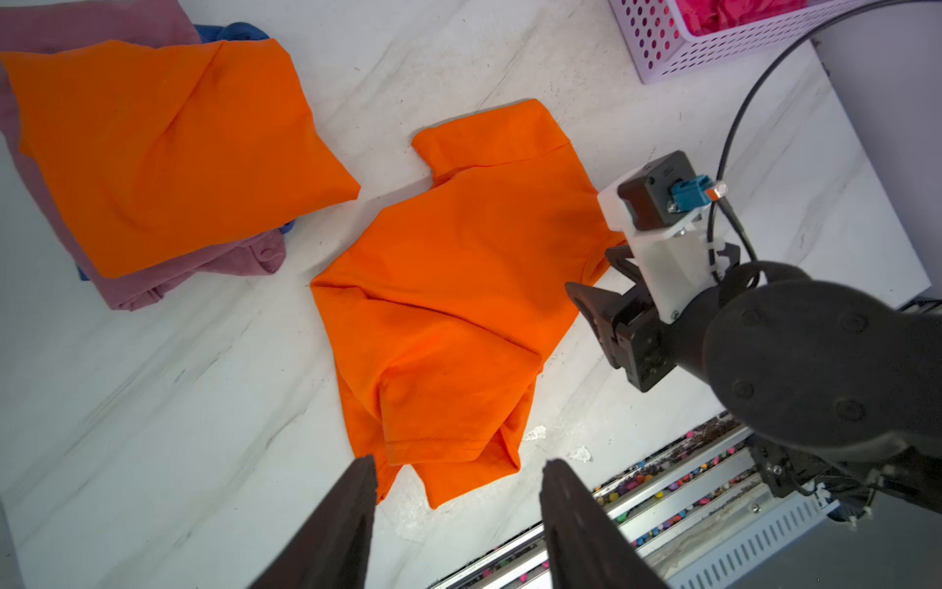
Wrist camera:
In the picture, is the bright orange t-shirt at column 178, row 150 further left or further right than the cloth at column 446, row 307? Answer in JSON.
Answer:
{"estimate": "left"}
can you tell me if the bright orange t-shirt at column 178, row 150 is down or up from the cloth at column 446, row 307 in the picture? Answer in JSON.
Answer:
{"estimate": "up"}
